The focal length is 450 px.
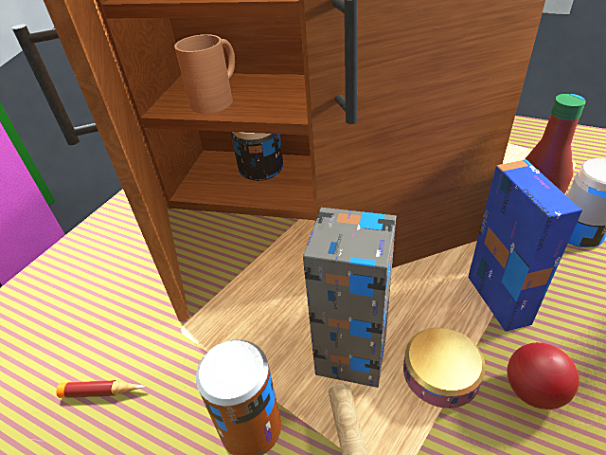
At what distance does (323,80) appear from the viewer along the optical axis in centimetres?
42.6

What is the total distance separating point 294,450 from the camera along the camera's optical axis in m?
0.47

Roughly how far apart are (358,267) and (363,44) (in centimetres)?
20.5

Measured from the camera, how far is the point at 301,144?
0.83 metres

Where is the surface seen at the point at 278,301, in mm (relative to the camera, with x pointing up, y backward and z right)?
(-101, -616, -33)

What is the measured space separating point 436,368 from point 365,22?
0.36 meters

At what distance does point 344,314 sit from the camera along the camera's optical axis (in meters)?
0.44

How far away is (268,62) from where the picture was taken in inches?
29.13

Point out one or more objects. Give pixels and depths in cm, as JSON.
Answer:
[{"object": "jar", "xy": [258, 154], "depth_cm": 75.7}, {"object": "can", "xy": [240, 396], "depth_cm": 38.8}, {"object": "box", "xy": [521, 242], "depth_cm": 48.4}]

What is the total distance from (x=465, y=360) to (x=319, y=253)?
8.77 inches

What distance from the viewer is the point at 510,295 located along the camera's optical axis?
52.5 cm

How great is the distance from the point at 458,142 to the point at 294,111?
0.781 feet

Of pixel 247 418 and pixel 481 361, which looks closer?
pixel 247 418

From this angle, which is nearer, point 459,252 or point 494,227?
point 494,227

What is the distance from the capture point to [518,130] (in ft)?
2.92

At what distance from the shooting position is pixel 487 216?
54.1 cm

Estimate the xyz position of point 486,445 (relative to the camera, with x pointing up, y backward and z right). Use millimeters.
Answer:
(-220, -460, 186)

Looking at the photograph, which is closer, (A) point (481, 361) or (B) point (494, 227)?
(A) point (481, 361)
